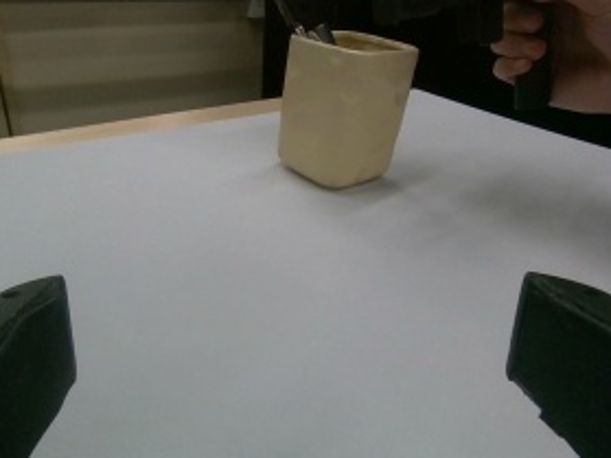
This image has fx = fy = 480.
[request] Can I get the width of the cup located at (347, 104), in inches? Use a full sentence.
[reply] For the cup located at (347, 104), the width is 3.8 inches.
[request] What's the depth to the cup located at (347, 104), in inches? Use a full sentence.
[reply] The cup located at (347, 104) appears at a camera distance of 13.8 inches.
